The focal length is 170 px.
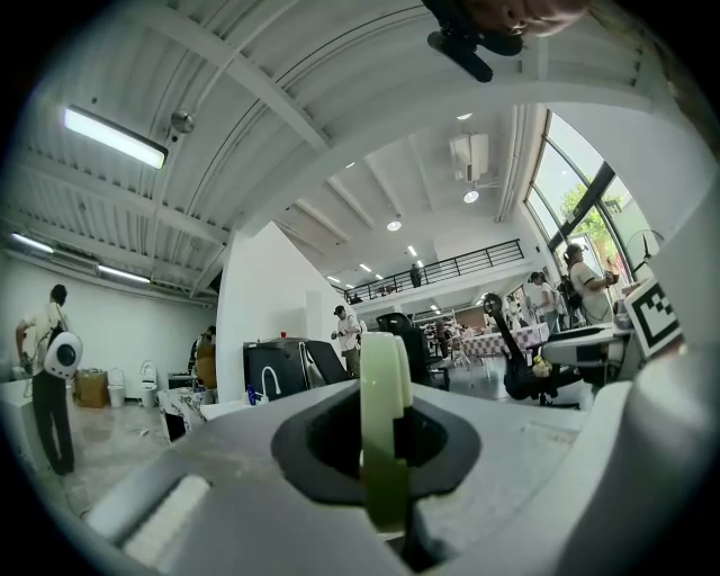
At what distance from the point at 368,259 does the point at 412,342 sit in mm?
6544

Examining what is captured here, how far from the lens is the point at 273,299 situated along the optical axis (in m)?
2.45

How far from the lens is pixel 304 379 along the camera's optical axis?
156.5 cm

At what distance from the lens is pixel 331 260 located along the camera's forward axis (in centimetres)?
806.8

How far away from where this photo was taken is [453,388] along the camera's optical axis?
223.8 cm

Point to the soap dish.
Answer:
[383,416]

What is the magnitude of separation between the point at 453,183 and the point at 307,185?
18.602 feet

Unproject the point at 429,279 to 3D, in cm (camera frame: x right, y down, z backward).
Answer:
(251.7, -56.1, -642.8)

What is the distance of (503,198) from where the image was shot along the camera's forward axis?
409.2cm

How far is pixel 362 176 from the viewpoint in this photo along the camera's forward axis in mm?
4757

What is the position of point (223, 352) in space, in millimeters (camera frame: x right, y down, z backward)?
(-1402, 583, -1345)

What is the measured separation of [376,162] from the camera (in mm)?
4234

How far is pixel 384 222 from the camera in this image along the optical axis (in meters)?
6.98

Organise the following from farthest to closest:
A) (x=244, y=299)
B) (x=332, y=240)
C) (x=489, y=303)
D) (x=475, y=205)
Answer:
1. (x=332, y=240)
2. (x=475, y=205)
3. (x=244, y=299)
4. (x=489, y=303)

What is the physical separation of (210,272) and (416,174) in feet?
19.82

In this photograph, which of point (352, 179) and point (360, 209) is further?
point (360, 209)

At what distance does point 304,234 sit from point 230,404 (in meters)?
6.86

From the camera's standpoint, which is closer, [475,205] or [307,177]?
[307,177]
